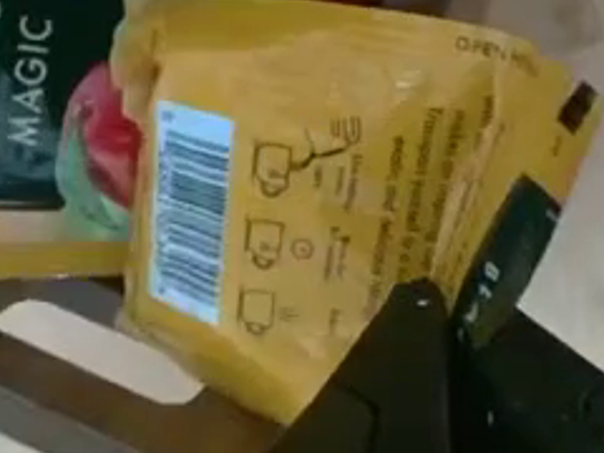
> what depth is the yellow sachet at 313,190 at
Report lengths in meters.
0.098 meters
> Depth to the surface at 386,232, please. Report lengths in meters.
0.096 meters
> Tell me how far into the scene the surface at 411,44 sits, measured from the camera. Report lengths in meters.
0.091 meters
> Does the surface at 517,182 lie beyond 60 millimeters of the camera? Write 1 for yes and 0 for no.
1
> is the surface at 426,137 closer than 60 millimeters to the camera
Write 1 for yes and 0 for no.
0
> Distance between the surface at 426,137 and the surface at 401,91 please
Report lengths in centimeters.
0.6 centimeters
